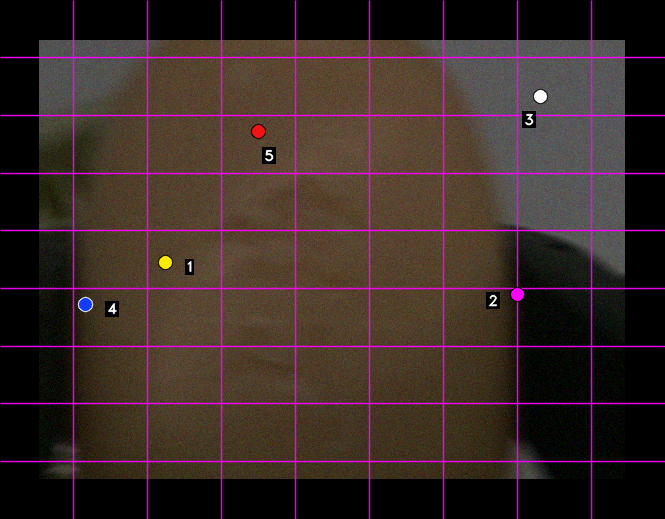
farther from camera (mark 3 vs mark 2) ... Mark 3
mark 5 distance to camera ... 0.080 meters
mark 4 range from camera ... 0.080 meters
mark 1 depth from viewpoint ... 0.076 meters
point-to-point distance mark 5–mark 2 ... 0.040 meters
